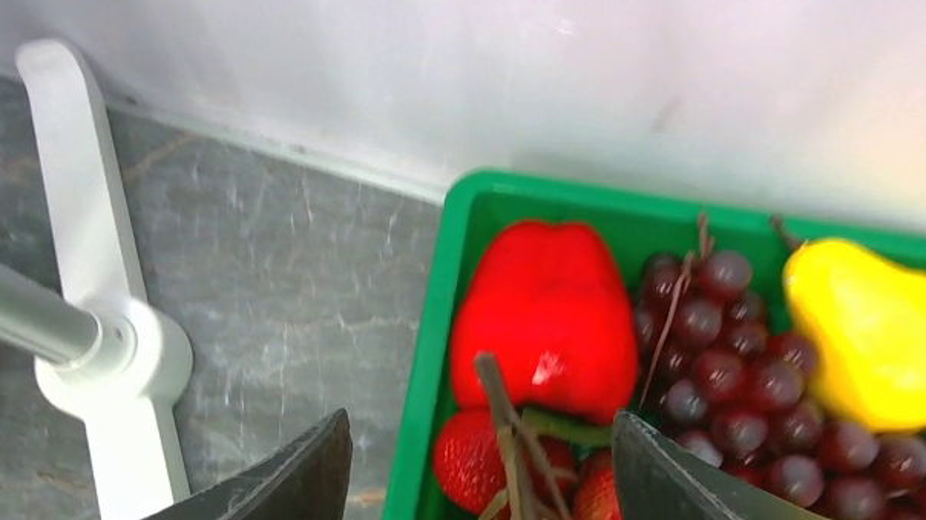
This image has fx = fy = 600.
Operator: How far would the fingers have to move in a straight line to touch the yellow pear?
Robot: 17.8 centimeters
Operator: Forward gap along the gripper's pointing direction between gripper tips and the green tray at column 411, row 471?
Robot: 2.5 centimeters
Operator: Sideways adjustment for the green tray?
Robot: 2.5 centimeters to the left
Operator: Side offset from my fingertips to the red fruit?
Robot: 2.4 centimeters to the right
